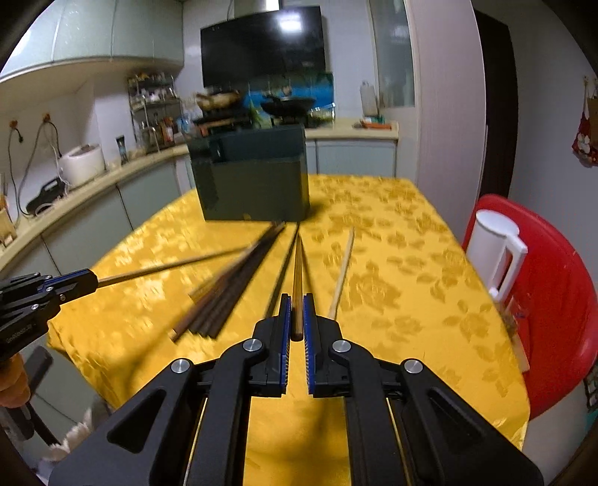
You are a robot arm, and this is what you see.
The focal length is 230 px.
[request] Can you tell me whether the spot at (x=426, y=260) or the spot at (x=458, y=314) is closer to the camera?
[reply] It looks like the spot at (x=458, y=314) is nearer.
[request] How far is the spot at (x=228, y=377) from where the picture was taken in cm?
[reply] Approximately 5.9 cm.
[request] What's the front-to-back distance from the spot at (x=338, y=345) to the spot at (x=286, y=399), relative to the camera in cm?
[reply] Something like 7.6 cm.
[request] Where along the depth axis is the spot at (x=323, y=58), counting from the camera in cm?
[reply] Depth: 106.9 cm.
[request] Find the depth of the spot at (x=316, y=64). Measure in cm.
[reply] Roughly 110.2 cm.
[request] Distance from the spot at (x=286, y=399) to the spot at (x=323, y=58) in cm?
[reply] Best guess: 158.3 cm.
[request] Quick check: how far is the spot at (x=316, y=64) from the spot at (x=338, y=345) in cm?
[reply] The distance is about 155.0 cm.
